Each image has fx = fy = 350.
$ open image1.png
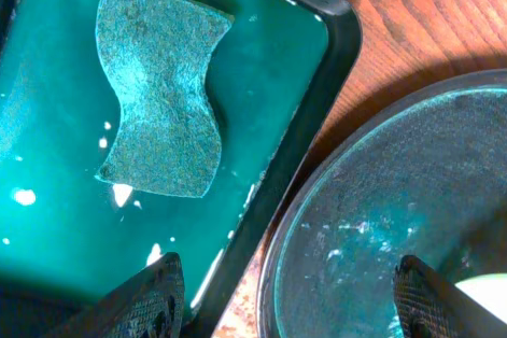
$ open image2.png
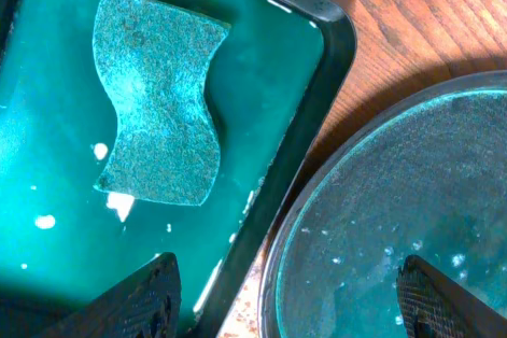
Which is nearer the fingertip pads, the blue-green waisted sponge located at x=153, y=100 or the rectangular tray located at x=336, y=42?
the blue-green waisted sponge
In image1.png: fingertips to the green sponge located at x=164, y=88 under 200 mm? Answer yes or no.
yes
